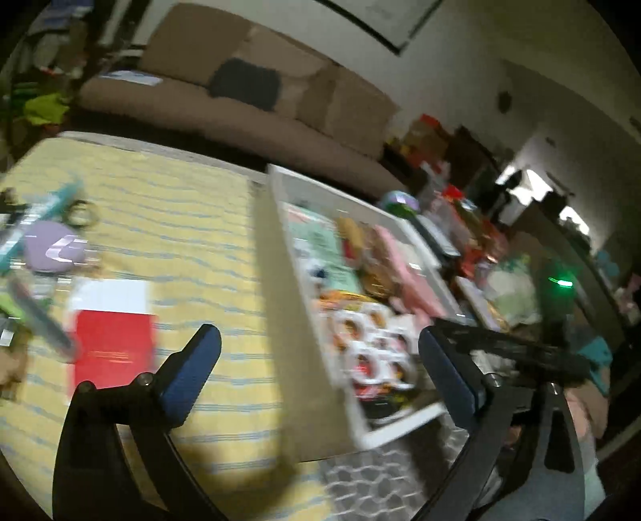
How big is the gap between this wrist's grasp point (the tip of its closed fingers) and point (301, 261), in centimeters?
11.7

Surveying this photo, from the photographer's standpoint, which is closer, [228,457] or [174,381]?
[174,381]

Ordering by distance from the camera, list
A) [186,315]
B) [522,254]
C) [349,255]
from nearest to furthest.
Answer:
[186,315] < [349,255] < [522,254]

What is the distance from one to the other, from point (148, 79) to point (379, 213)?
1168 millimetres

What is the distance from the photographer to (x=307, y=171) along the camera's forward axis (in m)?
1.094

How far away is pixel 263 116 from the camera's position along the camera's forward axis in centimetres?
103.6

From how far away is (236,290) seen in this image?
29.4 centimetres

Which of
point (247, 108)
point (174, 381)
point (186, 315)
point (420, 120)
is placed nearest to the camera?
point (174, 381)

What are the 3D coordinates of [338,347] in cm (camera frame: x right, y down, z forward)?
(1.9, 8.9, 23.6)

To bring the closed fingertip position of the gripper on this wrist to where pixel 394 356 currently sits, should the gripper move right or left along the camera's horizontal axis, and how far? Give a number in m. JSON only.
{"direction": "right", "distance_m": 0.082}

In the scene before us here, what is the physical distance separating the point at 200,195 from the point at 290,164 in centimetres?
72.3

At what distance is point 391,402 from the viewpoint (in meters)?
0.216

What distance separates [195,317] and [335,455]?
18.9cm

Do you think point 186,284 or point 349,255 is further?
point 349,255

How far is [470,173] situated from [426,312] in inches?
98.12

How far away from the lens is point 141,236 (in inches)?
10.19

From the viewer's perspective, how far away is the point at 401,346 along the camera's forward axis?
10.50 inches

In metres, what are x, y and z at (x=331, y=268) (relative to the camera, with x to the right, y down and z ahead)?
(0.017, 0.014, 0.358)

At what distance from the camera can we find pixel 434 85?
165.6 centimetres

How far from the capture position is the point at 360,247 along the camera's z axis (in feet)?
1.375

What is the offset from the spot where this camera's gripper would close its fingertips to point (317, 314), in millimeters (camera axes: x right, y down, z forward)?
(-1, 12, 72)

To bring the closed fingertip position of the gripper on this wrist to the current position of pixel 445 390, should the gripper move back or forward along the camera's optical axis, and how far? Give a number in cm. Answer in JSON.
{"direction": "back", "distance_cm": 5.3}

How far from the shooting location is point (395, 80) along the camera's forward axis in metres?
1.569

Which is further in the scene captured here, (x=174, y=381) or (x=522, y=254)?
(x=522, y=254)

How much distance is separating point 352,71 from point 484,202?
2239 mm

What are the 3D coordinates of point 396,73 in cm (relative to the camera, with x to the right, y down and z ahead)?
(62.3, -149.3, 151.9)

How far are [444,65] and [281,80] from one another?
1.580 metres
